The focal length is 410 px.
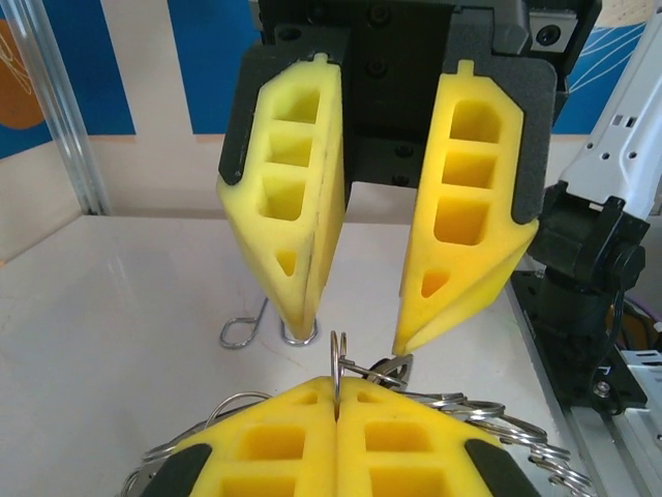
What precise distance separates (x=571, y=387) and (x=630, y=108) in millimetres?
237

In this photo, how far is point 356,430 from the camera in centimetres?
6.8

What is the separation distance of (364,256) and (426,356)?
0.201m

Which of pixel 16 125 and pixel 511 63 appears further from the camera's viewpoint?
pixel 16 125

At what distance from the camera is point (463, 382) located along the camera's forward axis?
371mm

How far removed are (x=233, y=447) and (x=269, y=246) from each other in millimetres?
42

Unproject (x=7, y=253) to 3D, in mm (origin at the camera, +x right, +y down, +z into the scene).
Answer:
(-514, 8, 638)

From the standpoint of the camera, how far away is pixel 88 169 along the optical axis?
763 mm

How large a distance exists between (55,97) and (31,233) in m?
0.237

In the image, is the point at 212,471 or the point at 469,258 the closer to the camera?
the point at 212,471

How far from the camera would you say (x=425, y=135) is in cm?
13.5

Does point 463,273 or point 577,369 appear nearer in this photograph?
point 463,273

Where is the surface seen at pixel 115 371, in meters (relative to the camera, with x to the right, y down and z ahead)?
(-0.216, 0.123, 0.403)

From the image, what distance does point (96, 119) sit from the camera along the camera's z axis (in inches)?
28.66

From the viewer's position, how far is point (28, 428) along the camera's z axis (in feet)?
1.141

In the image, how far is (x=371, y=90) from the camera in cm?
12.5

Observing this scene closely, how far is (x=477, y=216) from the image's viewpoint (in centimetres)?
8.9

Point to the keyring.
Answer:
(337,357)
